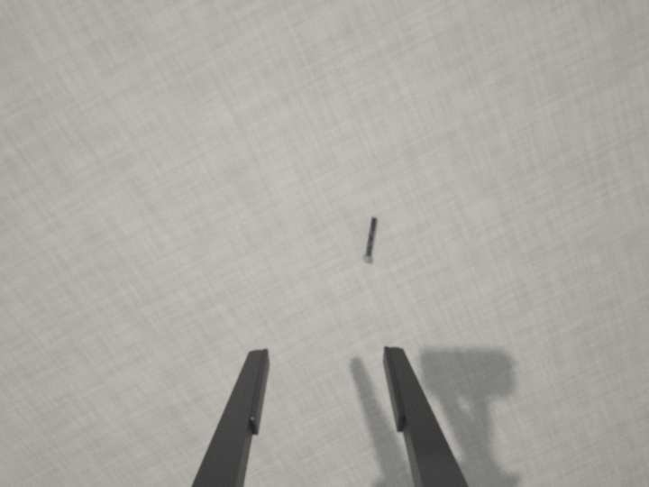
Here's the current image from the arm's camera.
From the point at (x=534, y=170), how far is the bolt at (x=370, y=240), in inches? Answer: about 4.8 inches
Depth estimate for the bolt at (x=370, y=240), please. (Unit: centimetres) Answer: about 23.7 centimetres
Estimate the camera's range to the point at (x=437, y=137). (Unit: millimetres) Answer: about 229 millimetres
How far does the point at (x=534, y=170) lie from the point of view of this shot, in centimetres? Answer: about 23.8 centimetres
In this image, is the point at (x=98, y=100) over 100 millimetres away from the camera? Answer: yep
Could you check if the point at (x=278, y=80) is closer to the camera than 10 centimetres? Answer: nope
